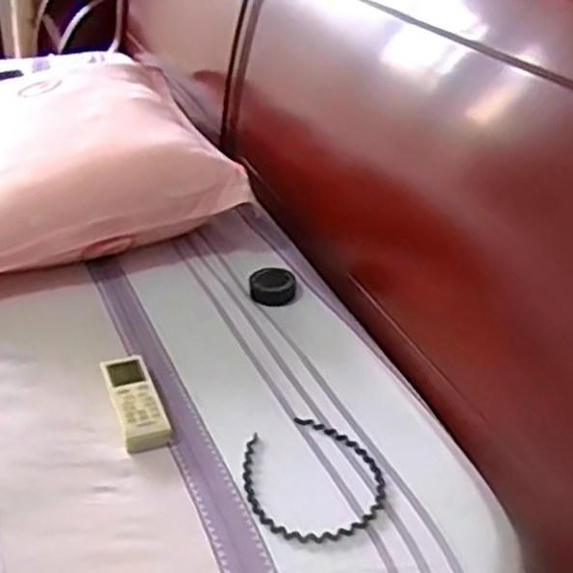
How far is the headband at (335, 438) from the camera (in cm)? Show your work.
Opposite edges: (242, 481), (385, 481)
True span ≈ 12.7 cm
Span in the image = 385 − 242 = 143 px
Focal length ≈ 740 px
Distance from the camera = focal length × true span ÷ span in the image = 740 × 12.7 ÷ 143 = 65.7 cm
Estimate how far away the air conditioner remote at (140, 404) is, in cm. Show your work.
Opposite edges: (123, 358), (152, 449)
True span ≈ 9.5 cm
Span in the image = √((152 − 123)² + (449 − 358)²) = 96 px
Distance from the camera = focal length × true span ÷ span in the image = 740 × 9.5 ÷ 96 = 73.2 cm
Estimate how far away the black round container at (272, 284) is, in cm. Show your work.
Opposite edges: (248, 287), (297, 287)
True span ≈ 6.1 cm
Span in the image = 297 − 248 = 49 px
Distance from the camera = focal length × true span ÷ span in the image = 740 × 6.1 ÷ 49 = 92.1 cm
